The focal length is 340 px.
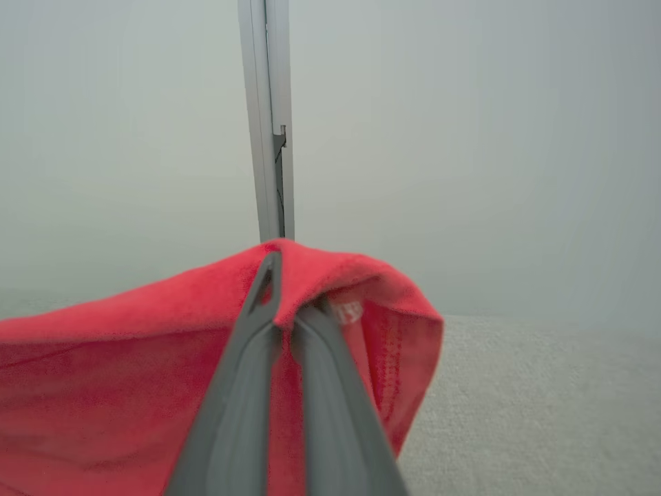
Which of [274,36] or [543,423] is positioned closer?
[543,423]

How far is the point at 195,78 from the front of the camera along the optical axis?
0.475 meters

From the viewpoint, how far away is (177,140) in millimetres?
518

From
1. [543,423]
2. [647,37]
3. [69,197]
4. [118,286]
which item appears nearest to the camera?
[543,423]

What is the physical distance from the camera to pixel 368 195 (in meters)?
0.545

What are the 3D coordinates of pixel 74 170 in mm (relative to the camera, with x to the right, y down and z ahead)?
(-461, -140, 550)

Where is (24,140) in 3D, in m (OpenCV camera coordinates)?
(-0.547, -0.194, 0.528)

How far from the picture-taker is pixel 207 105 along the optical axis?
492 mm

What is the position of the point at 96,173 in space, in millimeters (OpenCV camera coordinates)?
(-416, -133, 551)

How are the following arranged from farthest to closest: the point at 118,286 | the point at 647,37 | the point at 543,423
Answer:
the point at 118,286 > the point at 647,37 > the point at 543,423

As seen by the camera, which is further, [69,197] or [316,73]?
[69,197]

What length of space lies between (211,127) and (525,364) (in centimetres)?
50.1

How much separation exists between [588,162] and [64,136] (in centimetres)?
82.1

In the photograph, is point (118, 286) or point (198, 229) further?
point (118, 286)

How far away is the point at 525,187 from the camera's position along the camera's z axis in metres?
0.522

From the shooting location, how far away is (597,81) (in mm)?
453

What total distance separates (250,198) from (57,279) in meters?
0.502

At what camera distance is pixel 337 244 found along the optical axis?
0.588 meters

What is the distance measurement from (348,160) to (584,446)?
0.414m

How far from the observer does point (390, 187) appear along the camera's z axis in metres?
0.535

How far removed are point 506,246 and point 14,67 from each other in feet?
2.799

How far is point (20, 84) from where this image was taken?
1.591 ft

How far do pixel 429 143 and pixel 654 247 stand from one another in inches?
15.26
